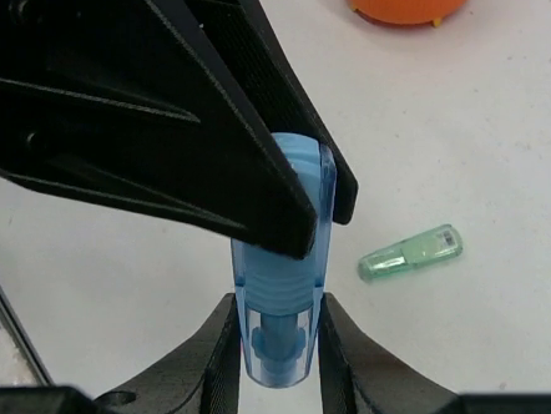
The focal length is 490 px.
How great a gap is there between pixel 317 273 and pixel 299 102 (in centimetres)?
4.8

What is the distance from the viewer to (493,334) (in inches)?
14.27

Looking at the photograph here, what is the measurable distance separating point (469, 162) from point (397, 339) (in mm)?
173

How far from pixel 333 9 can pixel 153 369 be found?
52.4 cm

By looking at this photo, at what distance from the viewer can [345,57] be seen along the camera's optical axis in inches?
20.02

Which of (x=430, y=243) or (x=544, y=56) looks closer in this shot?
(x=430, y=243)

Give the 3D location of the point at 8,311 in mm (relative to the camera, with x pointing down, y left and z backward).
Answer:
(92, 235, -428)

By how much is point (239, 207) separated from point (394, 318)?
0.30m

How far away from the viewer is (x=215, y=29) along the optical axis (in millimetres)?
140

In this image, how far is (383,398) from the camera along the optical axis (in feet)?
0.23

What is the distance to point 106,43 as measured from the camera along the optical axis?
0.10m

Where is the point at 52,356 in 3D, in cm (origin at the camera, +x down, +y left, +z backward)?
(12.4, 18.6, -40.3)

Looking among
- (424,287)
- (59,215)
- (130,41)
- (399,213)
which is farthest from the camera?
(59,215)

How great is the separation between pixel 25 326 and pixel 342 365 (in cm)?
40.9

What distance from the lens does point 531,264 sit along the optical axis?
38.4 centimetres

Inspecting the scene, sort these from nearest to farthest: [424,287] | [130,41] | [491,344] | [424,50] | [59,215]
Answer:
[130,41], [491,344], [424,287], [59,215], [424,50]

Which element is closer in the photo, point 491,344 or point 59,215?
point 491,344

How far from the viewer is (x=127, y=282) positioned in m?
0.42

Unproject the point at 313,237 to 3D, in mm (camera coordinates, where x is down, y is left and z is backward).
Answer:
(7, -9, -114)

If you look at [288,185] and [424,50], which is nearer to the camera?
[288,185]

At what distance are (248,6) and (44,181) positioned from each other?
0.233 ft

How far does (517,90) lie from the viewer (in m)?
0.46

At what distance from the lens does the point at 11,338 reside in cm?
41.0
